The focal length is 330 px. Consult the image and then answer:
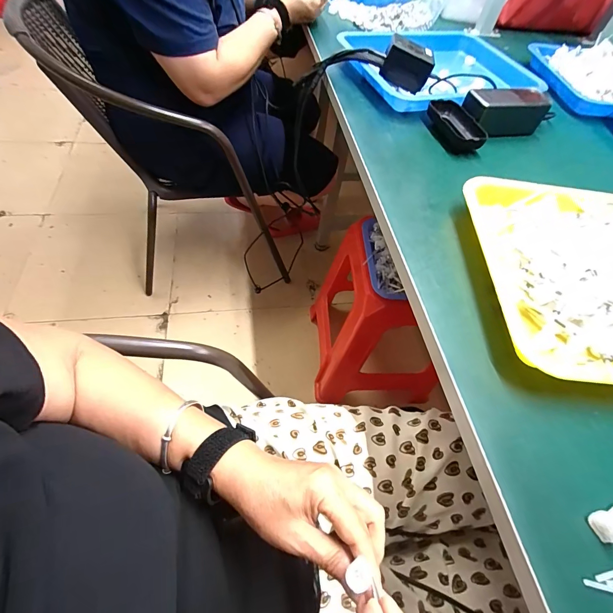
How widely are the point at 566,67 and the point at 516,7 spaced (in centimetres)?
29.1

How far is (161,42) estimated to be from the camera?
0.612 m

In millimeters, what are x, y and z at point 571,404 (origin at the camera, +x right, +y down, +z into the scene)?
(226, 84, 283)

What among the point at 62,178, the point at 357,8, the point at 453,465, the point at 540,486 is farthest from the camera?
the point at 62,178

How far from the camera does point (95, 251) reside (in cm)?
126.9

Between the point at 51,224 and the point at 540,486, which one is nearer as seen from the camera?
the point at 540,486

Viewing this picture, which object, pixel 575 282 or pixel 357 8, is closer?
pixel 575 282

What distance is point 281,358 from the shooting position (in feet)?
3.488

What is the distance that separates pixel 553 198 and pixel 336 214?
98.7cm

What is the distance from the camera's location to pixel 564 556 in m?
0.224

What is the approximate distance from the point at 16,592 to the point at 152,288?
1079mm

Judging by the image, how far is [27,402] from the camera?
221 mm

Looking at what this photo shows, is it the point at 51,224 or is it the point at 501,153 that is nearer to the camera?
the point at 501,153

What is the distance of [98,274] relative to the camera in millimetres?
1229

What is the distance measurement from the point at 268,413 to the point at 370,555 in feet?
0.823

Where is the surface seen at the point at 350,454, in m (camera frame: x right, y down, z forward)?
(0.054, 0.181, 0.406)

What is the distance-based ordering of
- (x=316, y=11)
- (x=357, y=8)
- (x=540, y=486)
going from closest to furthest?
(x=540, y=486)
(x=316, y=11)
(x=357, y=8)

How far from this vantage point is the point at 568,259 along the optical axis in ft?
1.065

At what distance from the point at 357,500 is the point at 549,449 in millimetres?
155

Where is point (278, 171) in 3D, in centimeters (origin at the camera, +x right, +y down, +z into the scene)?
(-8.9, -42.8, 105.4)

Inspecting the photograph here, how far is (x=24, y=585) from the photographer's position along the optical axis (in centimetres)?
17.2

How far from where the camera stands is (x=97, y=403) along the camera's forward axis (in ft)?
0.944

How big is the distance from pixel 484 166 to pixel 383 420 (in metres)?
0.391
